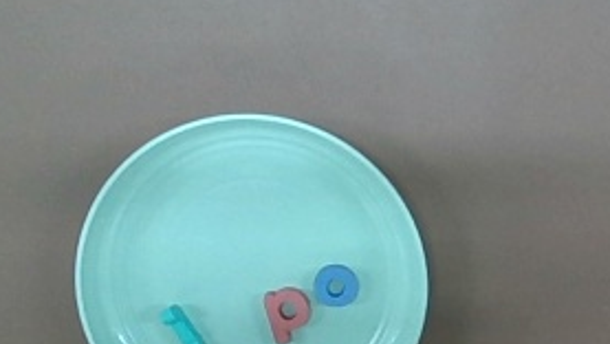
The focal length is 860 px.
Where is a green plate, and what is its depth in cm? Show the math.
Position in the image: (230, 210)
Edge pixels: (75, 282), (426, 282)
Apparent size = 426 - 75 = 351 px
Actual size ~ 19.9 cm
Depth = focal length * actual size / apparent size = 860 * 19.9 / 351 = 48.8 cm
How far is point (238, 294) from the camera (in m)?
0.51
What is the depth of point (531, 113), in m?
0.49
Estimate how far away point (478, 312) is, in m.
0.52
